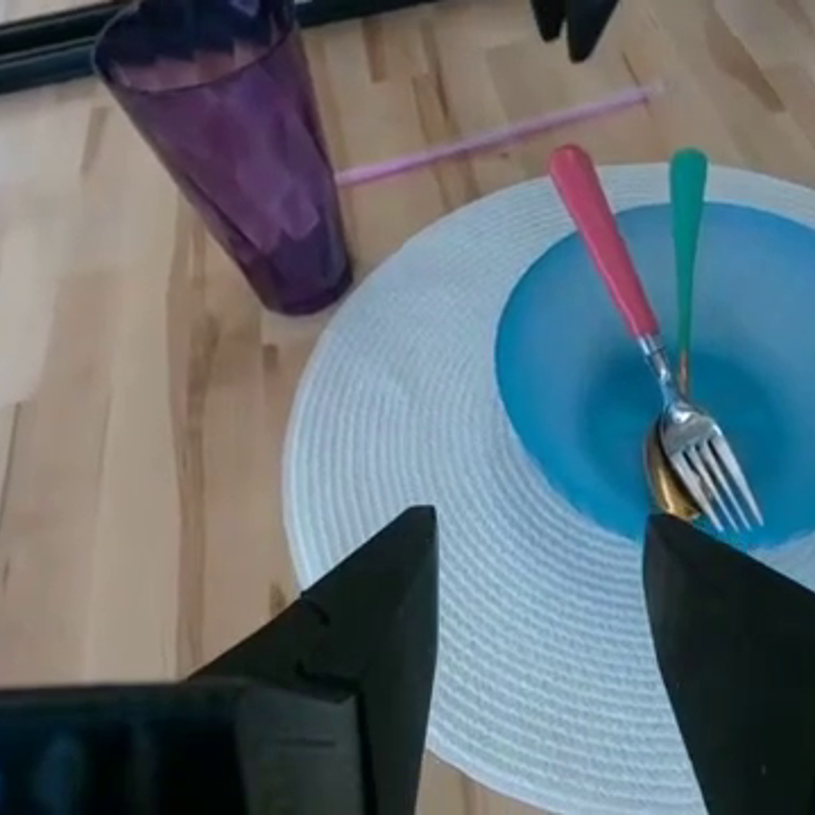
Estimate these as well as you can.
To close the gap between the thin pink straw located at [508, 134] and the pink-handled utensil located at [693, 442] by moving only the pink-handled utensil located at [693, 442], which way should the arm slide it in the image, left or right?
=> Left
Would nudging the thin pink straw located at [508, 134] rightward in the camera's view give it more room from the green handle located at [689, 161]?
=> No
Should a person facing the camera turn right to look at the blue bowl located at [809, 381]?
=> No
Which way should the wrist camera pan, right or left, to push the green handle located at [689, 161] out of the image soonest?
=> Left
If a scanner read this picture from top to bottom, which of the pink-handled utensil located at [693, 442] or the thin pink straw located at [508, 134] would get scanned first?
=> The thin pink straw
